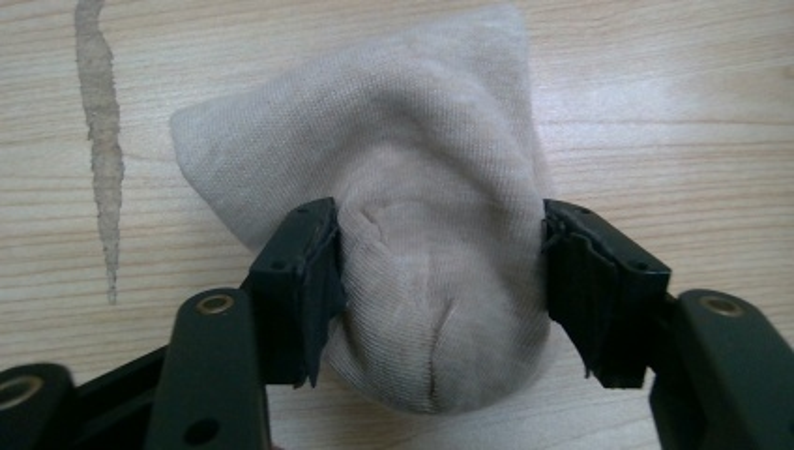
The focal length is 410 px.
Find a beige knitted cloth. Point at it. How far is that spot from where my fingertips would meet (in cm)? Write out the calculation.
Where the fingertips would meet: at (431, 252), depth ~ 11.4 cm
Beige knitted cloth: at (390, 128), depth ~ 9.2 cm
Forward = object depth - fingertip depth = 9.2 - 11.4 = -2.2 cm
Right of the fingertips ~ -1.1 cm
Down from the fingertips ~ -2.9 cm
Straight-line distance = sqrt(forward**2 + right**2 + down**2) = sqrt((-2.2)**2 + (-1.1)**2 + (-2.9)**2) = 3.8 cm
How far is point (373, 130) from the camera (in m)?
0.093
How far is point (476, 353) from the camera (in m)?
0.092
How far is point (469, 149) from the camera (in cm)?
9.0
